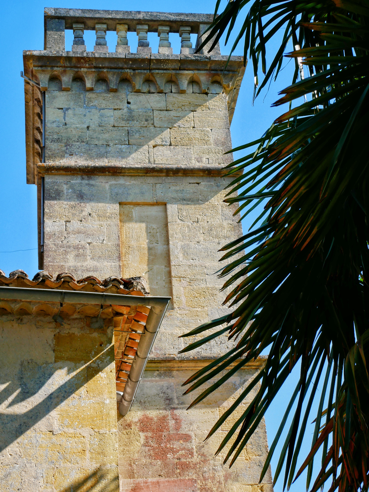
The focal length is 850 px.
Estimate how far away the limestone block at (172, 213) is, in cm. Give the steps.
Edge pixels: (171, 203), (173, 222)
Physical size ~ 26.2 cm
Size in pixels = sqrt((173 - 171)**2 + (222 - 203)**2) = 19 px
Distance = focal length * physical size / size in pixels = 850 * 26.2 / 19 = 1172.1 cm
